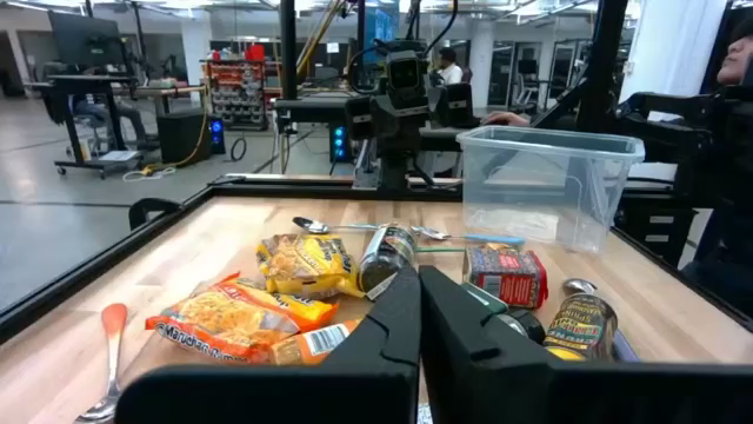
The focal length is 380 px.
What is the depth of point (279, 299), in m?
0.374
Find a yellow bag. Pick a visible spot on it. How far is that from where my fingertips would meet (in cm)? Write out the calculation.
Where the fingertips would meet: at (415, 282), depth ≈ 11.0 cm
Yellow bag: at (307, 265), depth ≈ 41.1 cm
Forward = object depth − fingertip depth = 41.1 − 11.0 = 30.1 cm
Right of the fingertips ≈ -8.8 cm
Down from the fingertips ≈ 3.5 cm
Distance = √(forward² + right² + down²) = √(30.1² + (-8.8)² + 3.5²) = 31.6 cm
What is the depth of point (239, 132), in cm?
545.3
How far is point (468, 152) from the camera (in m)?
0.594
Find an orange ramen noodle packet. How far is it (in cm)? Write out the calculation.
Pixel: (218, 323)
Edges: (208, 355), (242, 285)
Apparent span = √((242 − 208)² + (355 − 285)²) = 78 px
True span ≈ 7.2 cm
Distance from the camera = focal length × true span ÷ apparent span = 380 × 7.2 ÷ 78 = 35.1 cm
